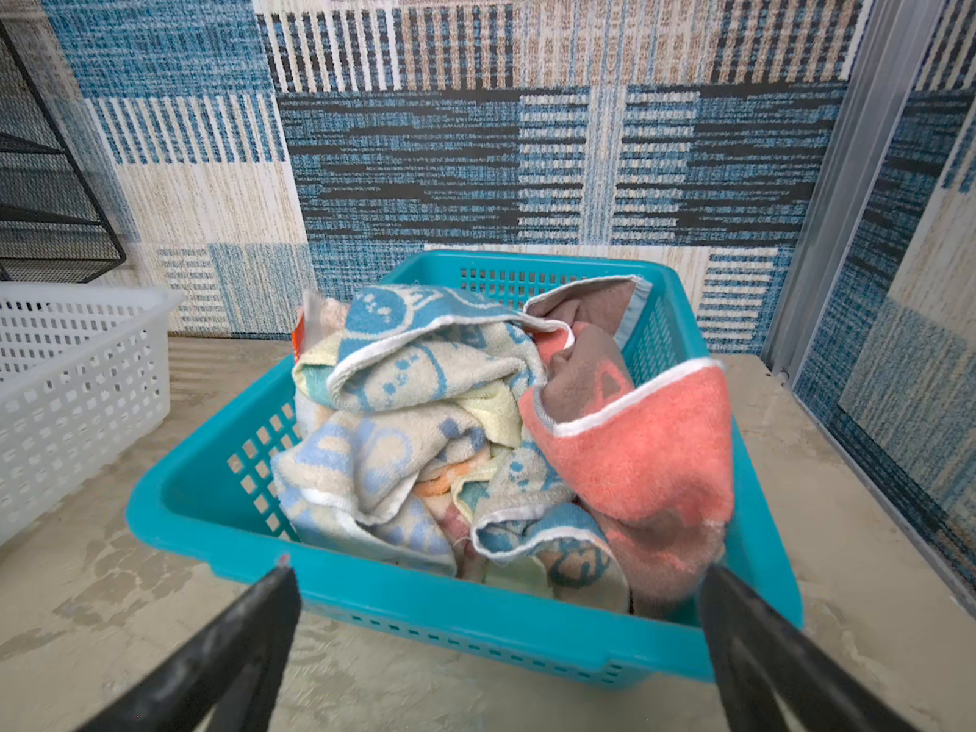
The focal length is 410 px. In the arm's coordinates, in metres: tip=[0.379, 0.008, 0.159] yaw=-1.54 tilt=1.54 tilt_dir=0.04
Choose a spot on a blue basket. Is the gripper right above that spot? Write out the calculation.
Blue basket: at (208, 486)
Where the gripper would land: below the picture
Gap right in the picture ~ -0.139 m
Gap up in the picture ~ 0.088 m
Picture right, in the arm's axes = (cos(yaw), sin(yaw)) = (cos(-1.54), sin(-1.54)) = (0.031, -1.000)
Picture up, in the arm's axes = (-sin(yaw), cos(yaw)) = (1.000, 0.031)
Move = gap right * picture right + gap up * picture up = -0.139 * (0.031, -1.000) + 0.088 * (1.000, 0.031) = (0.084, 0.142) m
Target = tip + move = (0.379, 0.008) + (0.084, 0.142) = (0.463, 0.150) m
Length of the move = sqrt(0.084**2 + 0.142**2) = 0.165 m
Lined up (within 0.02 m)? 0.165 >= 0.02, so no
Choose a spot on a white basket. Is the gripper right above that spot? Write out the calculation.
White basket: at (45, 369)
Where the gripper would land: below the picture
Gap right in the picture ~ -0.280 m
Gap up in the picture ~ 0.164 m
Picture right, in the arm's axes = (cos(yaw), sin(yaw)) = (cos(-1.54), sin(-1.54)) = (0.031, -1.000)
Picture up, in the arm's axes = (-sin(yaw), cos(yaw)) = (1.000, 0.031)
Move = gap right * picture right + gap up * picture up = -0.280 * (0.031, -1.000) + 0.164 * (1.000, 0.031) = (0.155, 0.285) m
Target = tip + move = (0.379, 0.008) + (0.155, 0.285) = (0.534, 0.293) m
Length of the move = sqrt(0.155**2 + 0.285**2) = 0.324 m
Lined up (within 0.02 m)? 0.324 >= 0.02, so no
